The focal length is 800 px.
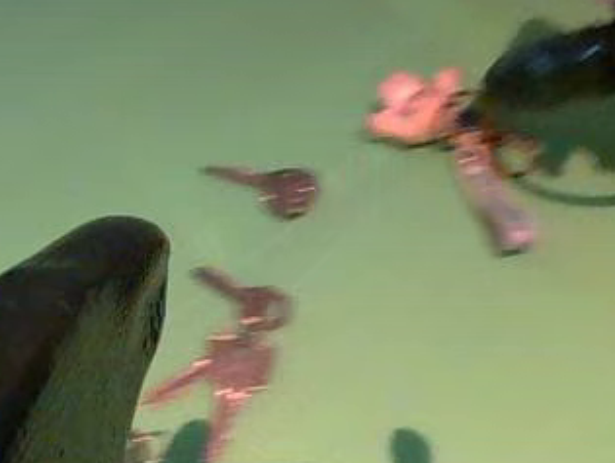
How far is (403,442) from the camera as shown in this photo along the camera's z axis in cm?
29.8

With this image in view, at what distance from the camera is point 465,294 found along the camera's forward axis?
1.108 feet

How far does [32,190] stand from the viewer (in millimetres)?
352

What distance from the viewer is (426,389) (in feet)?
1.020

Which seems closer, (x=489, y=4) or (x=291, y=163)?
(x=291, y=163)

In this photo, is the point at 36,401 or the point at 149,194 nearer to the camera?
the point at 36,401

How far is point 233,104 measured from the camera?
390 millimetres

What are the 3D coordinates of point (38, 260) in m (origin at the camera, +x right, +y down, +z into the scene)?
(-0.029, 0.003, 0.086)

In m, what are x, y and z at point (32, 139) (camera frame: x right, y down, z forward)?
(-0.126, -0.042, 0.368)

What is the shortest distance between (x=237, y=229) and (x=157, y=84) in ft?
0.314

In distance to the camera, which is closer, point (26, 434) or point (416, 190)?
point (26, 434)

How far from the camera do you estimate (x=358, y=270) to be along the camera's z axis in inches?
13.40

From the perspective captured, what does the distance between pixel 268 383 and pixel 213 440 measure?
29 mm

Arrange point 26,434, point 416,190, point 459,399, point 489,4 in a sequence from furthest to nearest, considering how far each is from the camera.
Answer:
point 489,4 > point 416,190 > point 459,399 > point 26,434

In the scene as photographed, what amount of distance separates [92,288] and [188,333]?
24.2cm

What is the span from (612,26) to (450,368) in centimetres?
15.2

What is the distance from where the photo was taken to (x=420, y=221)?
14.09 inches

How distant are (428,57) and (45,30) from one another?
0.201m

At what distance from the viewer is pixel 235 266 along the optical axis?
1.101 ft

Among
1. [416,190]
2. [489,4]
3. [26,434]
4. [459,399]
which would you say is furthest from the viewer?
[489,4]

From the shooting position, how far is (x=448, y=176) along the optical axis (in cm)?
37.4

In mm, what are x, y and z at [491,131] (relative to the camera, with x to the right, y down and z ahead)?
(91, -49, 385)

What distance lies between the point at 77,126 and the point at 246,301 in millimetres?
124
